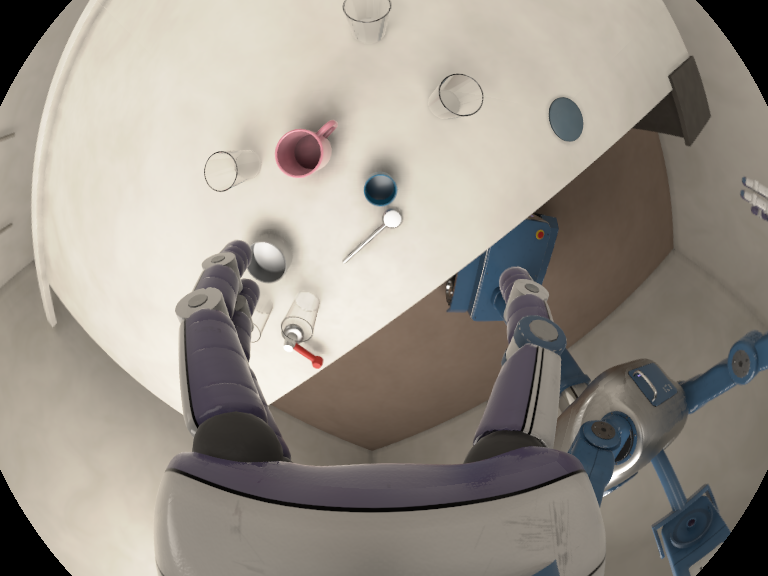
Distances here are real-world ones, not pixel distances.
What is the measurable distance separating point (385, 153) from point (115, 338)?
137.8cm

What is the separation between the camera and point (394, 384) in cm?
191.5

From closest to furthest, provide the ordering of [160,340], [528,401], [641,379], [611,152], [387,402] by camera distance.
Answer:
[528,401] < [641,379] < [160,340] < [611,152] < [387,402]

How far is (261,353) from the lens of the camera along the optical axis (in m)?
0.712

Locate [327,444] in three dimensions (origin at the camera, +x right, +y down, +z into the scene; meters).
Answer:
(-0.585, 1.619, 2.265)

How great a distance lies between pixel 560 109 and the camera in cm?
36.4

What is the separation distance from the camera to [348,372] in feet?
5.985

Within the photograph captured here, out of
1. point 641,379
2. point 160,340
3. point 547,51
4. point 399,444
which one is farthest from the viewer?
point 399,444

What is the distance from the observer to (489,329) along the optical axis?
164.4cm

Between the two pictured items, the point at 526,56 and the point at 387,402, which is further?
the point at 387,402

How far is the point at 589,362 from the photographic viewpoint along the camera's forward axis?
1587 millimetres

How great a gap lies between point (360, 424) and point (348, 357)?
1.002m

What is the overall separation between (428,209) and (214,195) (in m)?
0.475

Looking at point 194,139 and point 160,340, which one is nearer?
point 194,139

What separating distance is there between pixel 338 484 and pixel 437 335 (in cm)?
168.6

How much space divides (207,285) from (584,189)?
1740 mm

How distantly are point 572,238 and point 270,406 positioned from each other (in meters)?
2.787

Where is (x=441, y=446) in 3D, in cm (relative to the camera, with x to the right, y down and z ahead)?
(55.8, 153.8, 211.5)

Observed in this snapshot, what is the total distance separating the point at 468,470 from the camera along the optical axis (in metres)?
0.033

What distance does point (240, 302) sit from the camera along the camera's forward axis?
4.22 inches

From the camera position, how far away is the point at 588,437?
30.5 centimetres

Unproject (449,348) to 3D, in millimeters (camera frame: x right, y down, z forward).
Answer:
(459, 424, 1721)

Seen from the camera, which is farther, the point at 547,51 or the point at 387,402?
the point at 387,402
